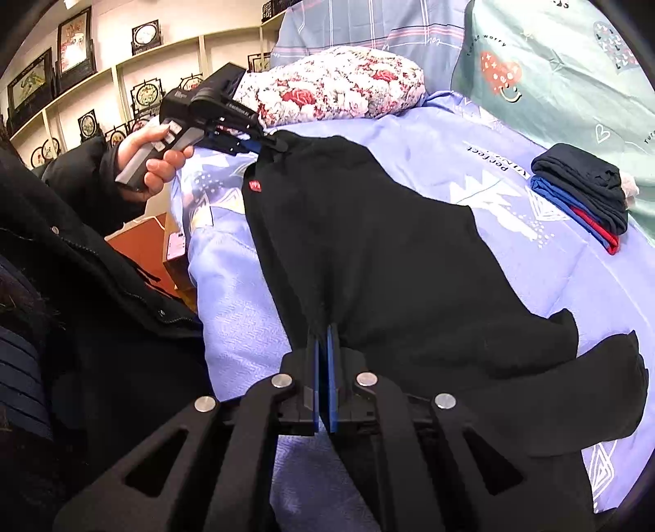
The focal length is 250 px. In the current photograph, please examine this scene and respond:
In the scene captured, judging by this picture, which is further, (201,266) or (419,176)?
(419,176)

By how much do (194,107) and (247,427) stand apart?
0.305 meters

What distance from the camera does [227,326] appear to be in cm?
16.3

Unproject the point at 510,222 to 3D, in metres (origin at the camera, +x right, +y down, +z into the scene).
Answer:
(0.282, -0.068, 0.304)

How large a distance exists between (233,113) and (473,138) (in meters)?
0.534

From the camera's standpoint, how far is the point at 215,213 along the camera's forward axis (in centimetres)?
26.7

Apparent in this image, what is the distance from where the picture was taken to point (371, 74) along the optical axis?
1.865ft

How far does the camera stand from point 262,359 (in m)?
0.148

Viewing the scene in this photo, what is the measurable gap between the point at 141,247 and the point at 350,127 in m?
1.531

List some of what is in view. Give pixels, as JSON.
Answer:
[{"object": "purple bedspread", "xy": [573, 278]}]

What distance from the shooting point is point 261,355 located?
0.150 meters

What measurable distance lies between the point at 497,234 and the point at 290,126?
50.6 centimetres

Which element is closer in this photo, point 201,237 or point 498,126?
point 201,237

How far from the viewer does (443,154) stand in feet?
1.449

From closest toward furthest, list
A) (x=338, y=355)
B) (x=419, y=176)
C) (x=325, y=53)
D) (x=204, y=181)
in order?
(x=338, y=355) → (x=204, y=181) → (x=419, y=176) → (x=325, y=53)

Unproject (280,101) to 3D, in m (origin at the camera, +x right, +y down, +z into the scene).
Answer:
(-0.107, -0.401, 0.510)

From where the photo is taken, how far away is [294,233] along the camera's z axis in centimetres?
21.9

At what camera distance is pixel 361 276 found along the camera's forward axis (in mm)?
199
